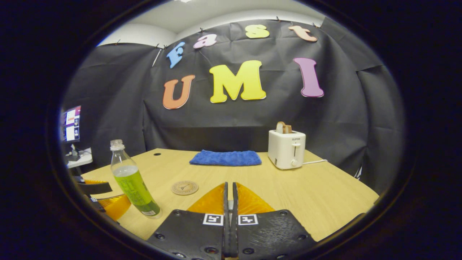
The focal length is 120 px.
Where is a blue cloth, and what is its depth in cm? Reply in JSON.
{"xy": [225, 158], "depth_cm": 55.7}
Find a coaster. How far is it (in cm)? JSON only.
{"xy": [184, 187], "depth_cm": 30.1}
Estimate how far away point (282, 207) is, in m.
0.204
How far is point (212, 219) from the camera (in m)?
0.062
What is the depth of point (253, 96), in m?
0.647
